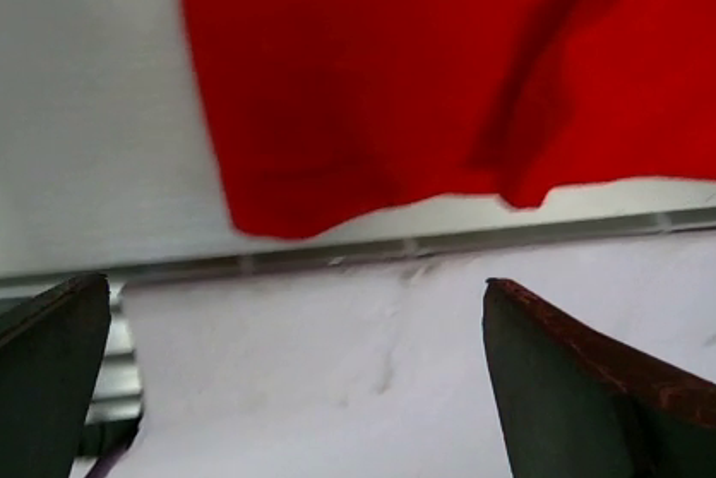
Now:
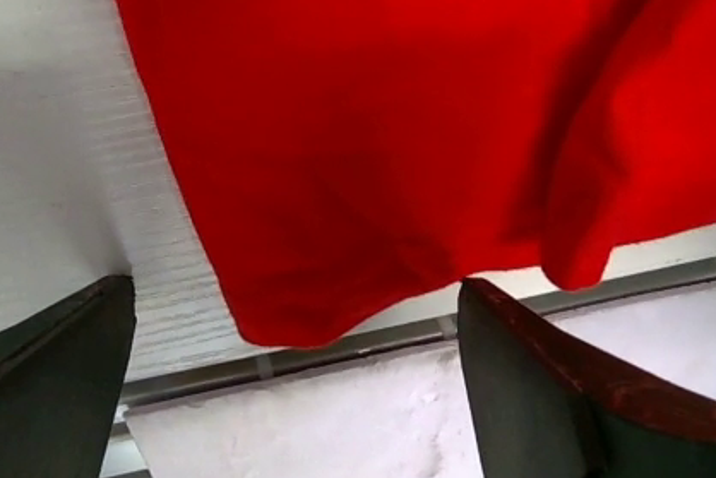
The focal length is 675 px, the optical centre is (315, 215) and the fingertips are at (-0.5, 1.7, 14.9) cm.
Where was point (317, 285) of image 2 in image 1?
[303, 189]
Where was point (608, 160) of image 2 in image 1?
[559, 106]
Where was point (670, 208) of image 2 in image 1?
[608, 159]
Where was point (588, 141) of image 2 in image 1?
[544, 87]
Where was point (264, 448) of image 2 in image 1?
[237, 342]
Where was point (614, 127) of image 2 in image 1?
[568, 77]
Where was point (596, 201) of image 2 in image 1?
[547, 139]
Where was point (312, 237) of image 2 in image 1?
[304, 145]
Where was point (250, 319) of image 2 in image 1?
[243, 211]
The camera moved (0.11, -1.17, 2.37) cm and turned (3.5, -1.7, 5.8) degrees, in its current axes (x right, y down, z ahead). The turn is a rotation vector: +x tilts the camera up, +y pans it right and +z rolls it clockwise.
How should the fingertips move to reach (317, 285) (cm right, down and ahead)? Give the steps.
Same point in image 1: (303, 189)
Lens distortion: small
With the camera's turn undone = (303, 189) rotated by (-3.5, 1.7, -5.8) degrees = (323, 231)
Disparity in y = 231 - 285 = -54 px
Pixels from centre = 231 - 215 = 16 px
Depth = (focal length * move down - pixels from centre * move ahead) / disparity = (675 * (-1.17) - 16 * 2.37) / (-54) = (-789.75 - 37.92) / (-54) = -827.67 / (-54) = 15.3 cm
Right of the camera = (x - centre x) * depth / focal length = (317 - 315) * 15.3 / 675 = 0.0 cm
Down from the camera = (y - centre y) * depth / focal length = (285 - 215) * 15.3 / 675 = 1.6 cm
Offset = (right, down, depth) - fingertips = (0.0, 1.6, 15.3) - (-0.5, 1.7, 14.9) = (0.5, -0.1, 0.4) cm
Would closing now pinch that exact spot? yes
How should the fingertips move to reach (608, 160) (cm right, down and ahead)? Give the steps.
Same point in image 1: (559, 106)
Lens distortion: small
With the camera's turn undone = (559, 106) rotated by (-3.5, 1.7, -5.8) degrees = (569, 122)
Disparity in x = 569 - 608 = -39 px
Pixels from centre = 569 - 315 = 254 px
Depth = (focal length * move right - pixels from centre * move ahead) / disparity = (675 * 0.11 - 254 * 2.37) / (-39) = (74.25 - 601.98) / (-39) = -527.73 / (-39) = 13.5 cm
Right of the camera = (x - centre x) * depth / focal length = (608 - 315) * 13.5 / 675 = 5.9 cm
Down from the camera = (y - centre y) * depth / focal length = (160 - 215) * 13.5 / 675 = -1.1 cm
Offset = (right, down, depth) - fingertips = (5.9, -1.1, 13.5) - (-0.5, 1.7, 14.9) = (6.4, -2.8, -1.4) cm
Would closing now pinch that exact spot? no
